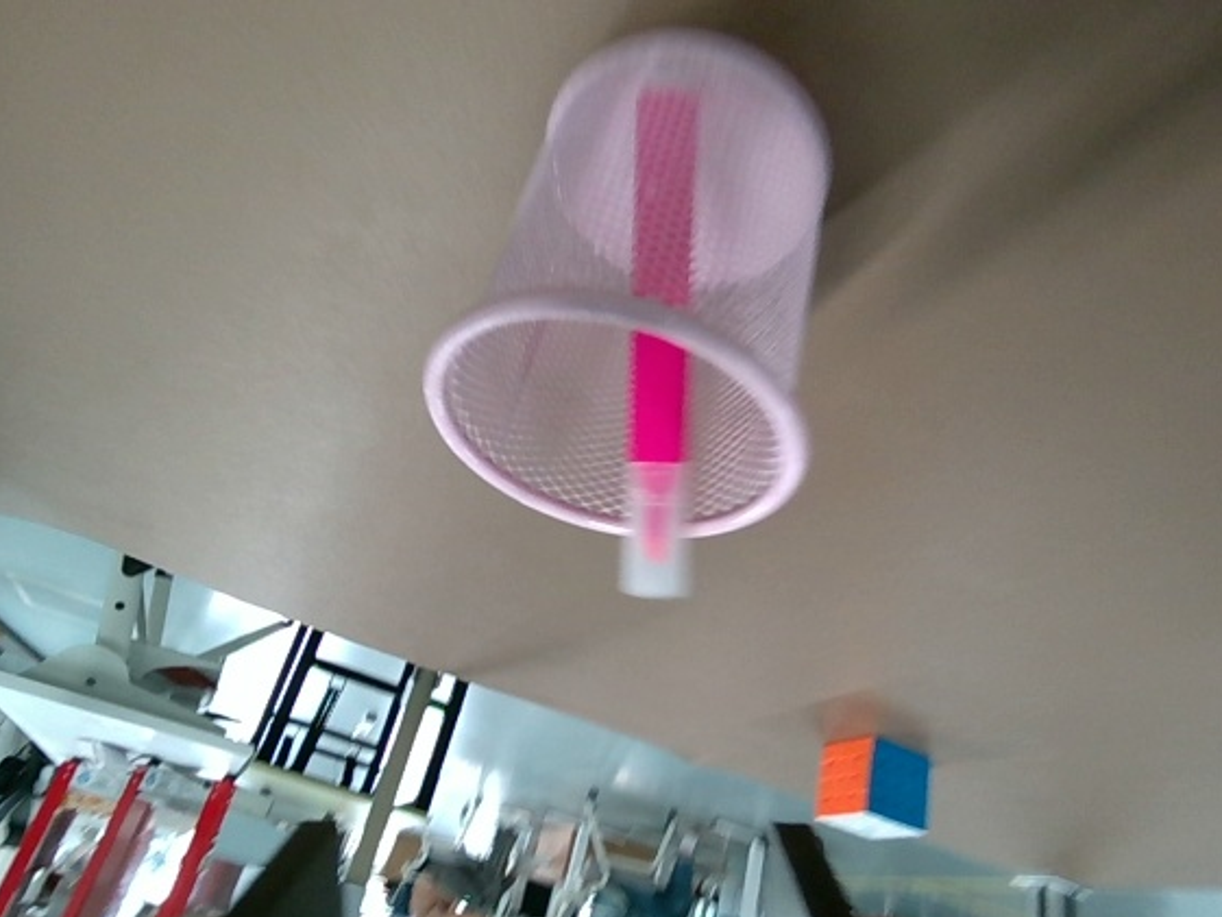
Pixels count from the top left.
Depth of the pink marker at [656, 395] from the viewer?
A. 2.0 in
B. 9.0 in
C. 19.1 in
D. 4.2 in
B. 9.0 in
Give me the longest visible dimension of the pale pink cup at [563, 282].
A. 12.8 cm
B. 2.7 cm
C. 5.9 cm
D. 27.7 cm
A. 12.8 cm
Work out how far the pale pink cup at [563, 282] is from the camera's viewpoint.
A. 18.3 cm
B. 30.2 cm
A. 18.3 cm
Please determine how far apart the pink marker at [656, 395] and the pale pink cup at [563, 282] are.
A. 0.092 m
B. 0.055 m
B. 0.055 m
